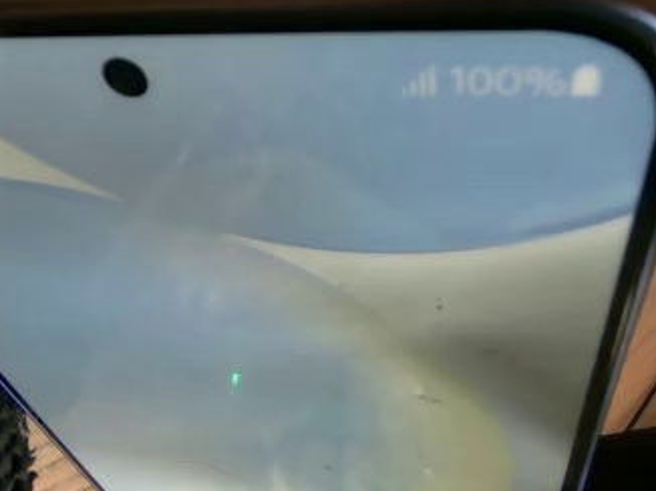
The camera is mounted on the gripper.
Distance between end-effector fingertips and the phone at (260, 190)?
From the end effector fingertips to the phone at (260, 190) it is 5.2 cm.

